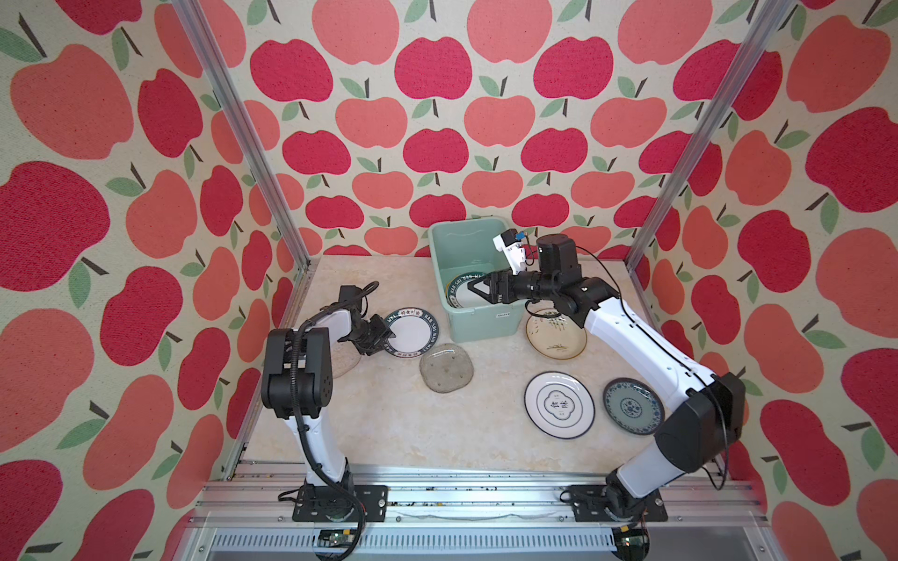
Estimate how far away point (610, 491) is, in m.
0.67
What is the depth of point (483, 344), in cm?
101.8
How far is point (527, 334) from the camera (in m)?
1.01
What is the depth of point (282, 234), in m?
1.14
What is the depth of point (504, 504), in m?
0.77
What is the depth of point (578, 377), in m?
0.95
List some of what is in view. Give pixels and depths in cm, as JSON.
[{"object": "white plate black line pattern", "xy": [558, 405], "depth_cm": 89.2}, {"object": "grey clear glass plate", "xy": [445, 367], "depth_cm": 96.9}]
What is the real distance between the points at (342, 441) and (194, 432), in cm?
31.2
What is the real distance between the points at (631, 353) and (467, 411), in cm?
49.2
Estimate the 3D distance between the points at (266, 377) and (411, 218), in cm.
74.0
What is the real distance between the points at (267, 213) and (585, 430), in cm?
110.0
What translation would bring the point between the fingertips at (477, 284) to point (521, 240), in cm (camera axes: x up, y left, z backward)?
9.0, -8.5, 6.5
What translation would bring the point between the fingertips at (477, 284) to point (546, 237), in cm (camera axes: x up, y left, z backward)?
8.6, -11.9, 12.4
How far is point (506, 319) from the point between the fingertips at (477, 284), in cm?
22.4
